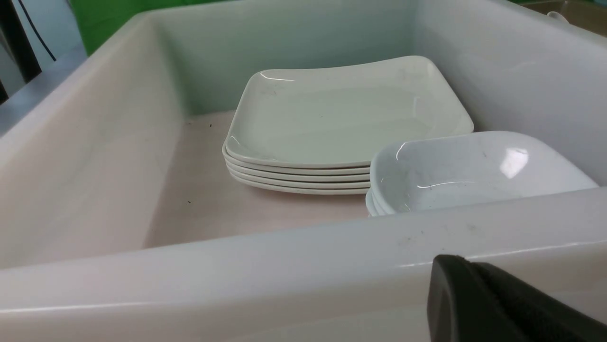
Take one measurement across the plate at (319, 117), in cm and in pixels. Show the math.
Real size ≈ 24.6 cm
Edge pixels: (230, 126), (461, 103)
Apparent size = √((461 − 230)² + (126 − 103)²) = 232 px
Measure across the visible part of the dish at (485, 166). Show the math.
Real size ≈ 12.4 cm
Edge pixels: (371, 181), (563, 157)
Apparent size = √((563 − 371)² + (181 − 157)²) = 193 px
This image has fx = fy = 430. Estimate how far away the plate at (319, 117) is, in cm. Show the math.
Depth = focal length × real size ÷ apparent size = 430 × 24.6 ÷ 232 = 45.6 cm
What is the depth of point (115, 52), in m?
0.416
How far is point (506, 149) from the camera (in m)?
0.305
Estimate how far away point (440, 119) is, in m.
0.450
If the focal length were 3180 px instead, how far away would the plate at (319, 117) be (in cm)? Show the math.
Depth = focal length × real size ÷ apparent size = 3180 × 24.6 ÷ 232 = 337.2 cm
